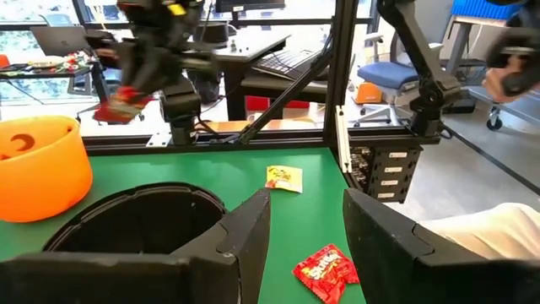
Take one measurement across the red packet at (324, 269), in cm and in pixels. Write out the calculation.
Real size: about 6.0 cm
Edge pixels: (310, 255), (343, 288)
Apparent size = sqrt((343 - 310)^2 + (288 - 255)^2) = 47 px
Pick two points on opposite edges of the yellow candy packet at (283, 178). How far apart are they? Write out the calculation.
Real size: about 7.1 cm
Edge pixels: (266, 175), (301, 181)
Apparent size = sqrt((301 - 266)^2 + (181 - 175)^2) = 36 px
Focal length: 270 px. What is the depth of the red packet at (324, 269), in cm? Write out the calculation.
Depth = focal length * real size / apparent size = 270 * 6.0 / 47 = 34.5 cm
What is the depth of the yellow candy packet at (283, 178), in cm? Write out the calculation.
Depth = focal length * real size / apparent size = 270 * 7.1 / 36 = 53.2 cm
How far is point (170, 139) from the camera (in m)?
0.670
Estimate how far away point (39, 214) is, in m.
0.440
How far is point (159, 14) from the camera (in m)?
0.346
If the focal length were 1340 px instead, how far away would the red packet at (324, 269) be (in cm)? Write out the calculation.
Depth = focal length * real size / apparent size = 1340 * 6.0 / 47 = 171.1 cm
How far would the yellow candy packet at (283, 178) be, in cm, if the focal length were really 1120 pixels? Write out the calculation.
Depth = focal length * real size / apparent size = 1120 * 7.1 / 36 = 220.9 cm
